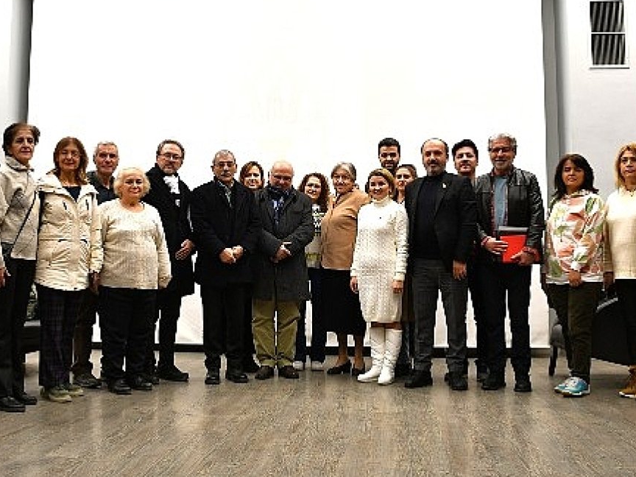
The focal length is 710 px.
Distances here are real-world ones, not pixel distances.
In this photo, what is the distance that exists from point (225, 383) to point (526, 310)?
1.73 m

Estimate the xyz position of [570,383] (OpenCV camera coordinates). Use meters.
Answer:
(1.31, 0.75, 3.72)

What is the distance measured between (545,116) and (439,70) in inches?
42.8

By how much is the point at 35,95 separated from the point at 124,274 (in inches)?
148

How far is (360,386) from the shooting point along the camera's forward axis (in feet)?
13.2

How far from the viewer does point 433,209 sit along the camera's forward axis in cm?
396

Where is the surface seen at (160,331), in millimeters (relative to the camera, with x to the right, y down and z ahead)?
(-954, 562, 4254)

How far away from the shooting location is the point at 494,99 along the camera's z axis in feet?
20.6

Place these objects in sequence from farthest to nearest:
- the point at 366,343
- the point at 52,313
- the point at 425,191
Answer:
the point at 366,343 → the point at 425,191 → the point at 52,313

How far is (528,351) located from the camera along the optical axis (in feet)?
12.7

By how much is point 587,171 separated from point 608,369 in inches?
71.1

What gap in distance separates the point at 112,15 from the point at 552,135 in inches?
168

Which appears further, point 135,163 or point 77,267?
point 135,163

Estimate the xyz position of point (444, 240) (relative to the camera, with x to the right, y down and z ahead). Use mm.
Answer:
(688, 10, 3885)

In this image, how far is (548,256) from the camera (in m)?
3.81

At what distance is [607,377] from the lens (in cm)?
452

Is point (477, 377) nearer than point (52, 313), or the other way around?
point (52, 313)

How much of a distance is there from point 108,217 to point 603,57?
4.65 meters

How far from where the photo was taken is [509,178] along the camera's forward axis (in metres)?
3.94

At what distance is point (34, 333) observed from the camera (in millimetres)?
4229

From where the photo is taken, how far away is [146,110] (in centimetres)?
659

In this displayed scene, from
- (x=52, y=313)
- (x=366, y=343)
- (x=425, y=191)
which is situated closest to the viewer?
(x=52, y=313)

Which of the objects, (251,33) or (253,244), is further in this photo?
(251,33)
